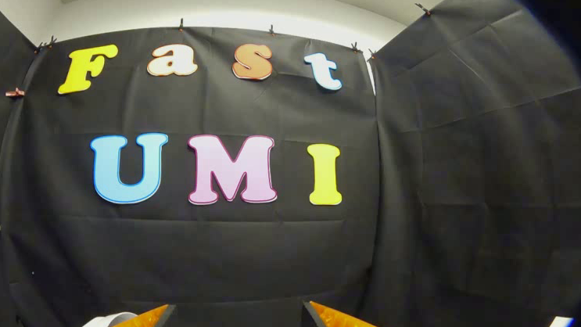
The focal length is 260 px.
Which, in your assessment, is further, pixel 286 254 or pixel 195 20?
pixel 195 20

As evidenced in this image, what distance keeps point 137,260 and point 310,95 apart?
3.774 feet

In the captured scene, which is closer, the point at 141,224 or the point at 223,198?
the point at 141,224

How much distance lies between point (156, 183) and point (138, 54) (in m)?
0.738

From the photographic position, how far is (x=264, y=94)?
3.772ft

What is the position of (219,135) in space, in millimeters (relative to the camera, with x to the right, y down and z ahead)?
(-283, -135, 1010)

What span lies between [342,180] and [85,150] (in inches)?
44.66

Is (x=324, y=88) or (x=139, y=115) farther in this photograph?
(x=324, y=88)

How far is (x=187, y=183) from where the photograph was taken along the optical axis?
0.902 metres

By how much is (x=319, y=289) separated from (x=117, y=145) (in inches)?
43.82

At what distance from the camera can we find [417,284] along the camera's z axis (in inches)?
37.01

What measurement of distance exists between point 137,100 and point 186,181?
46.3cm

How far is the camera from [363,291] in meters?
1.140

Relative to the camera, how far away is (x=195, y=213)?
2.898 feet

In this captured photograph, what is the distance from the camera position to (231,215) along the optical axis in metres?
0.938

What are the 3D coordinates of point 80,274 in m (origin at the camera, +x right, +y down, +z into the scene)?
(-0.794, 0.465, 0.642)

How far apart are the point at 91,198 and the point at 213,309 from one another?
698mm

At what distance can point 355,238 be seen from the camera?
1158mm

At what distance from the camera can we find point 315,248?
3.444 feet

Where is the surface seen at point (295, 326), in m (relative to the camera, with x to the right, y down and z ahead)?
(0.060, 0.825, 0.931)

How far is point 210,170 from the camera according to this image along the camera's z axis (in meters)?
0.953
